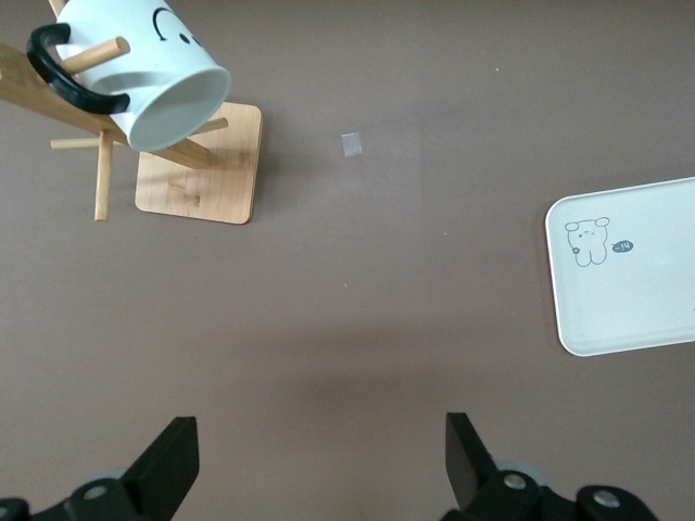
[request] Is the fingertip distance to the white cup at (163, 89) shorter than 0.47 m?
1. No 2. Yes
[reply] 2.
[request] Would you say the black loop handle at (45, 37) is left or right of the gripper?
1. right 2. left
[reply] 2.
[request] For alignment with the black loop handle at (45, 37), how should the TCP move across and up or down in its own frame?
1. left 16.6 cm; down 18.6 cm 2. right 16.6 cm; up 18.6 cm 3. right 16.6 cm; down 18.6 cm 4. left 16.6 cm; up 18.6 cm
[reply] 4.
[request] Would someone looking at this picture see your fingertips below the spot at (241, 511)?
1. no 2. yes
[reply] 1.
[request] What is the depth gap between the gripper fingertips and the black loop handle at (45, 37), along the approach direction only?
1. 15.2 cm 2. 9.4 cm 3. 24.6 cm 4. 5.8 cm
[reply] 2.
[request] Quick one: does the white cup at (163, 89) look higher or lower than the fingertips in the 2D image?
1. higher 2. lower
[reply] 1.
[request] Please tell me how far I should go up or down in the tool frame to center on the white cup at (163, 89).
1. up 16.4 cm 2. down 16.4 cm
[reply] 1.
